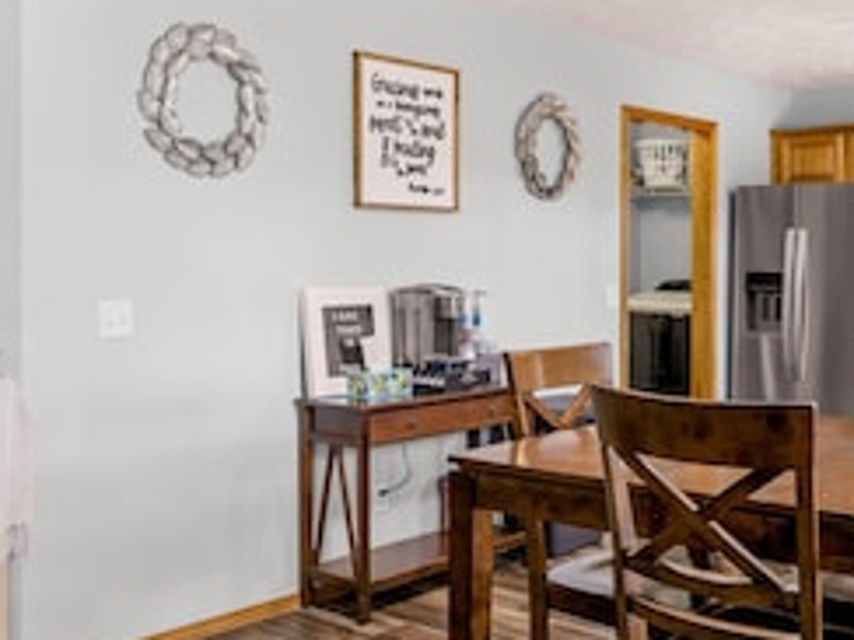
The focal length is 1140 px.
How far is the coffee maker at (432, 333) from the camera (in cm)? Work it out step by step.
Edges: (420, 283), (420, 372)
True size ≈ 34.7 cm
Size in pixels = 372 - 283 = 89 px
Depth = focal length × true size / size in pixels = 1140 × 34.7 / 89 = 444.5 cm
